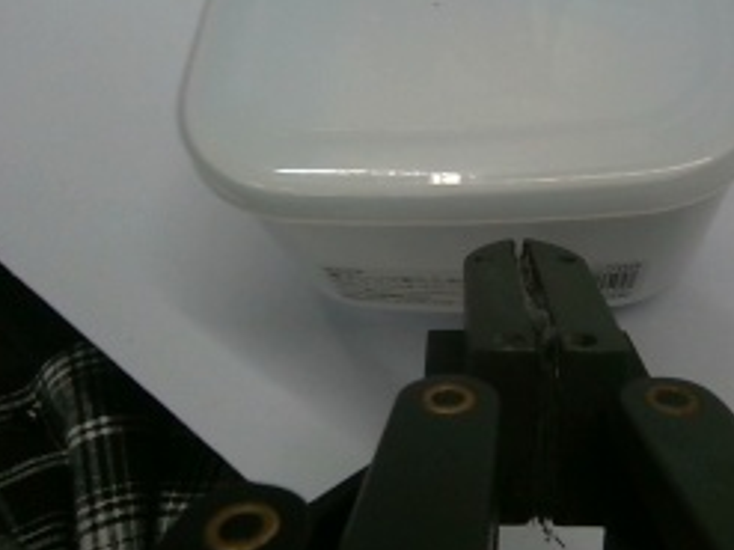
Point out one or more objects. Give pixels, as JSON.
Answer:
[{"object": "container", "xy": [476, 81]}]

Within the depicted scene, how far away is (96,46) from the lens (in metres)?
0.25

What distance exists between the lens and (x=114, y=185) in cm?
22.1

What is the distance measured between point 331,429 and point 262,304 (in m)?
0.04

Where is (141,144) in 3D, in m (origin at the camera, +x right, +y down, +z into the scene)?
(-0.073, -0.044, 0.226)

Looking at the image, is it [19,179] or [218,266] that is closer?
[218,266]

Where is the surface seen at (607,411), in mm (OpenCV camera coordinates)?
(28, 16, 73)

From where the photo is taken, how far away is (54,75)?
0.820ft

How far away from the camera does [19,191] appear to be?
8.96 inches

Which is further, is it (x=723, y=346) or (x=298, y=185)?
(x=723, y=346)

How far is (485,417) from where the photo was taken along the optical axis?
6.8 cm

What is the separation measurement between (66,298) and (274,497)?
0.536ft

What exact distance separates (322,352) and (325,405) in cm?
1.5

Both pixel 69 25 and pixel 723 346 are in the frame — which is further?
pixel 69 25

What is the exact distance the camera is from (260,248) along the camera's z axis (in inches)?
7.75

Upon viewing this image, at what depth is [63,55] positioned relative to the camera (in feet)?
0.83

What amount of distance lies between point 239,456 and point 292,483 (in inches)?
0.65

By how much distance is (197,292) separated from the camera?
0.20 meters
